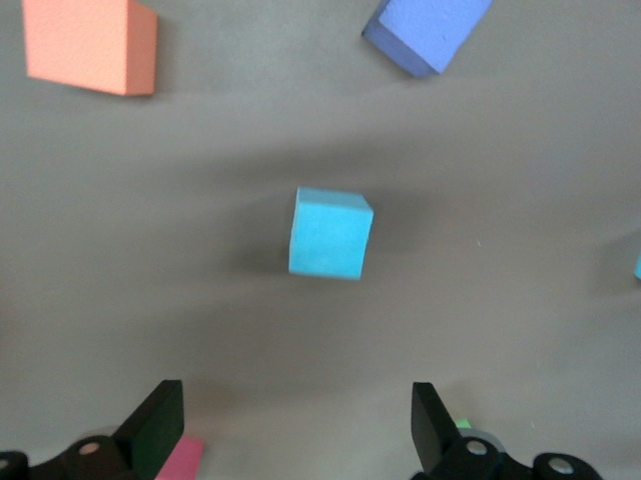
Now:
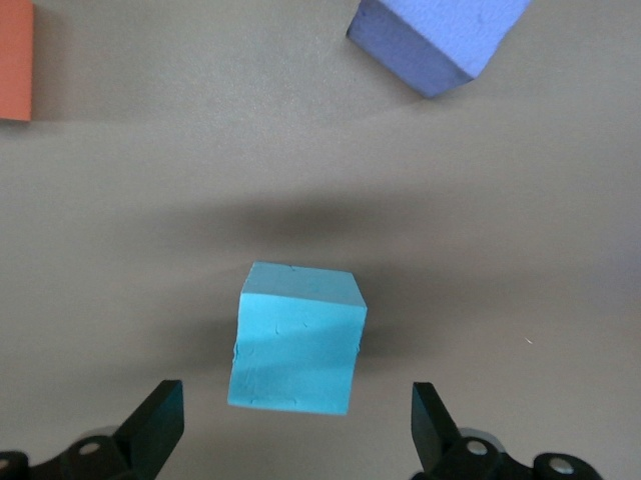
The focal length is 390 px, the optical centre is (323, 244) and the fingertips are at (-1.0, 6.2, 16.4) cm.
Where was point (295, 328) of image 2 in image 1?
[330, 225]
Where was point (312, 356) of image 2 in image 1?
[339, 242]
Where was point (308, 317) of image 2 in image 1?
[337, 218]
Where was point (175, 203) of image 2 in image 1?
[247, 148]
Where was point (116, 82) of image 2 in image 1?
[209, 66]
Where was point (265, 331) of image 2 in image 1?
[312, 227]
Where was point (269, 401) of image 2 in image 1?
[313, 269]
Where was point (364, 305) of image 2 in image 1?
[371, 211]
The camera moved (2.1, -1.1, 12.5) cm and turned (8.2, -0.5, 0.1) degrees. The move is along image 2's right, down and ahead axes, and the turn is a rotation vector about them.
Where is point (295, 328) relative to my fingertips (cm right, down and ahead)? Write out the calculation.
Match in image 1: (330, 225)
Lens distortion: small
Corrected for the turn = (330, 225) rotated by (-8.2, 0.5, -0.1) degrees = (333, 281)
Disparity in y = 281 - 328 = -47 px
Pixels from centre = 281 - 244 = 37 px
Depth = (focal length · move down - pixels from centre · move ahead) / disparity = (390 · (-1.1) - 37 · 12.5) / (-47) = (-429 - 462.5) / (-47) = -891.5 / (-47) = 19.0 cm
Right of the camera = (x - centre x) · depth / focal length = (295 - 323) · 19.0 / 390 = -1.4 cm
Down from the camera = (y - centre y) · depth / focal length = (328 - 244) · 19.0 / 390 = 4.1 cm
From the fingertips = (right, down, depth) - fingertips = (-1.4, 4.1, 19.0) - (-1.0, 6.2, 16.4) = (-0.4, -2.1, 2.6) cm
Between the fingers? no
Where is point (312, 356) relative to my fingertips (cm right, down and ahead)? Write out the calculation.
Match in image 1: (339, 242)
Lens distortion: small
Corrected for the turn = (339, 242) rotated by (-8.2, 0.5, -0.1) degrees = (343, 298)
Disparity in y = 298 - 356 = -58 px
Pixels from centre = 298 - 244 = 54 px
Depth = (focal length · move down - pixels from centre · move ahead) / disparity = (390 · (-1.1) - 54 · 12.5) / (-58) = (-429 - 675) / (-58) = -1104 / (-58) = 19.0 cm
Right of the camera = (x - centre x) · depth / focal length = (312 - 323) · 19.0 / 390 = -0.5 cm
Down from the camera = (y - centre y) · depth / focal length = (356 - 244) · 19.0 / 390 = 5.5 cm
From the fingertips = (right, down, depth) - fingertips = (-0.5, 5.5, 19.0) - (-1.0, 6.2, 16.4) = (0.5, -0.7, 2.6) cm
Between the fingers? no
